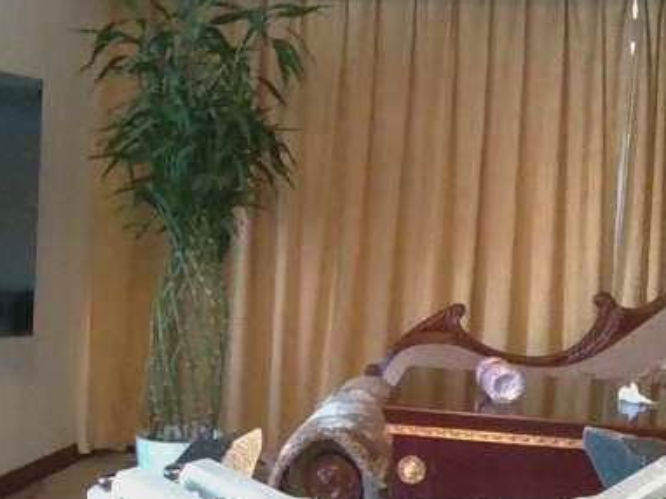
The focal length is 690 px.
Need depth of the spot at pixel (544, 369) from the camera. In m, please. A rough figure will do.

Roughly 2.5 metres.

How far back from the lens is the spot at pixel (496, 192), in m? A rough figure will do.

Roughly 3.1 metres.

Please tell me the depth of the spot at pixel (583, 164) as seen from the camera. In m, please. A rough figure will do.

Roughly 3.1 metres.

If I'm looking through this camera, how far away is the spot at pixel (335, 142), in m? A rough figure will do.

Roughly 3.3 metres.

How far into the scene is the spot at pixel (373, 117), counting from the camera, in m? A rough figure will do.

Roughly 3.2 metres.

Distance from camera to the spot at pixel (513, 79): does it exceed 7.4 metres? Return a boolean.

False

